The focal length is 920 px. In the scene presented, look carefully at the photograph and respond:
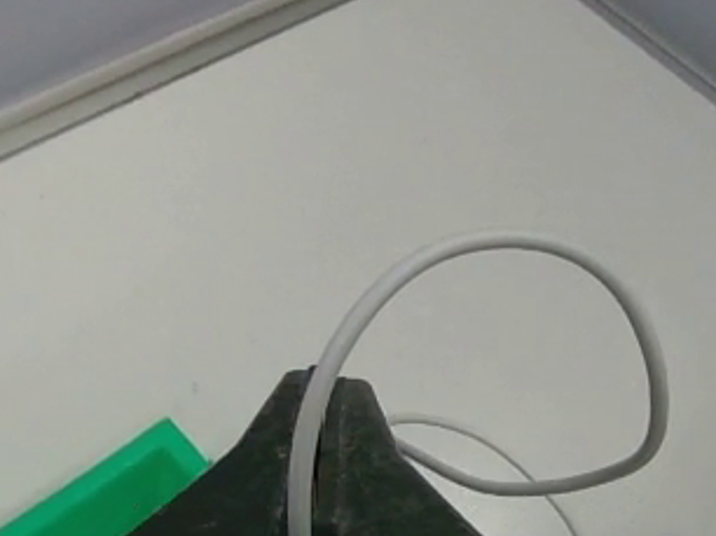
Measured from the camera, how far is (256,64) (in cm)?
63.0

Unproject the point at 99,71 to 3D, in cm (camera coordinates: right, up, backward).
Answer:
(-16.8, 12.8, -59.9)

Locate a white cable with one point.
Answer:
(546, 249)

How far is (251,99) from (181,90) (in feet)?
0.15

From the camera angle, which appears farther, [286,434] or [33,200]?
[33,200]

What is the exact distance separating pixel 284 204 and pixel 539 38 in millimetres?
264

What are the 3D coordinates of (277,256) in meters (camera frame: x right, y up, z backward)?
(-0.047, 0.007, -0.539)

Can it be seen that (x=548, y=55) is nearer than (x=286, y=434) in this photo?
No

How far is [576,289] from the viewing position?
1.842ft

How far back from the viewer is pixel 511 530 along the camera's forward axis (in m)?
0.46

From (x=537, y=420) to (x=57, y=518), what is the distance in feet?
0.86

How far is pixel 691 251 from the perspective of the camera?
0.60 metres

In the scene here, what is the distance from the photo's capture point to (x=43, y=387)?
0.47 m

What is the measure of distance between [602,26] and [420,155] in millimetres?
221

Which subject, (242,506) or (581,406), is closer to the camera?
(242,506)

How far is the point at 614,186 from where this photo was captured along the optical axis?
61.9 centimetres

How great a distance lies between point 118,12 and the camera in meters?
0.59

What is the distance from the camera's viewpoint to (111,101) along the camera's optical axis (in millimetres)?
590
